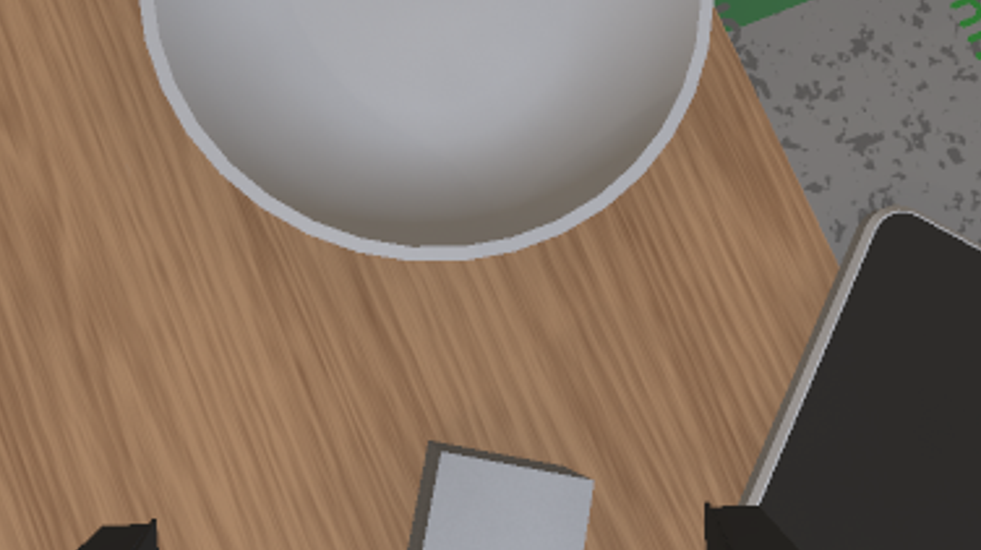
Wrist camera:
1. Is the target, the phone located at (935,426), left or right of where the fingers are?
Right
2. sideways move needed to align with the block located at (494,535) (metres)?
Right by 0.010 metres
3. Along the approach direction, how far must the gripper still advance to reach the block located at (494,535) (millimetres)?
44 millimetres
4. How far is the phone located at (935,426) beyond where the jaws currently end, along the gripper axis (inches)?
3.3 inches
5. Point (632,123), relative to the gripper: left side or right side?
Right
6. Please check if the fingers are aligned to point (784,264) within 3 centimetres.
Nope
